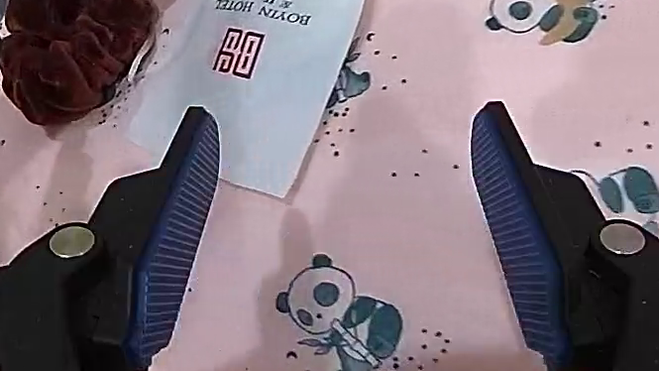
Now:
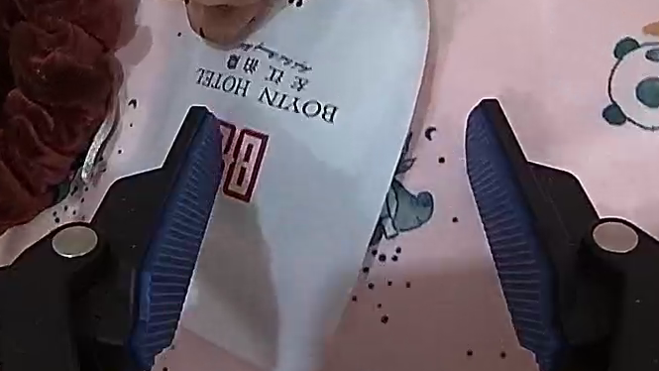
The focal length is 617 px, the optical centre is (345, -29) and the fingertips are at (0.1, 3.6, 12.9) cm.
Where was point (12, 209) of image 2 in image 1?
[77, 100]
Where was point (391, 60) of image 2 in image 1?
out of view
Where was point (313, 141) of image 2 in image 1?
[293, 38]
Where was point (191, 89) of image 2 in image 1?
[211, 16]
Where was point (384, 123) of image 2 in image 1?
[338, 31]
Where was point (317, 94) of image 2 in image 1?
[297, 9]
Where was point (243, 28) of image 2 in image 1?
out of view
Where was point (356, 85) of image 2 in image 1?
[321, 7]
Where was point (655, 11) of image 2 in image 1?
out of view
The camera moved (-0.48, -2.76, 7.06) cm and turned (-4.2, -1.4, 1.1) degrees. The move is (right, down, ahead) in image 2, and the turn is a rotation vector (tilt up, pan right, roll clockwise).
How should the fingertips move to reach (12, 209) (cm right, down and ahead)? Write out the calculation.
Same point in image 1: (77, 100)
Lens distortion: too large to triangulate
Estimated depth ≈ 12.6 cm
Right of the camera ≈ -8.1 cm
Down from the camera ≈ 5.8 cm
From the fingertips = (right, down, depth) - fingertips = (-8.1, 5.8, 12.6) - (0.1, 3.6, 12.9) = (-8.2, 2.2, -0.3) cm
Is that point where the fingertips would close? no
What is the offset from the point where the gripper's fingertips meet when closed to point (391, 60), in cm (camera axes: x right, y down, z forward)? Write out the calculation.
Same point in image 1: out of view, so can't triangulate
Estimated depth ≈ 12.9 cm
Right of the camera = (x - centre x) * depth / focal length = (391 - 345) * 12.9 / 617 = 1.0 cm
Down from the camera = (y - centre y) * depth / focal length = (60 - (-29)) * 12.9 / 617 = 1.9 cm
From the fingertips = (right, down, depth) - fingertips = (1.0, 1.9, 12.9) - (0.1, 3.6, 12.9) = (0.9, -1.7, 0.0) cm
Is that point where the fingertips would close? maybe
